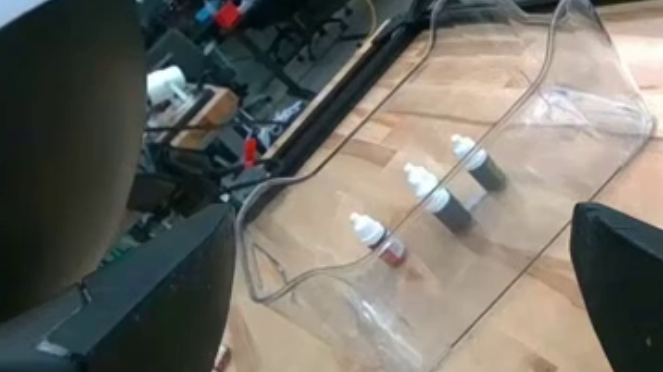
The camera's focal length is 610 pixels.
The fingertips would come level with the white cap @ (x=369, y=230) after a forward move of 297mm.
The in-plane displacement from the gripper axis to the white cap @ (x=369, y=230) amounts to 5mm left and 167mm down.
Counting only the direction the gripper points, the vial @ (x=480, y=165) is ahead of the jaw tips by 289mm.
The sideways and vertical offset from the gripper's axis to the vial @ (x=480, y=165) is 72mm right and 111mm down.
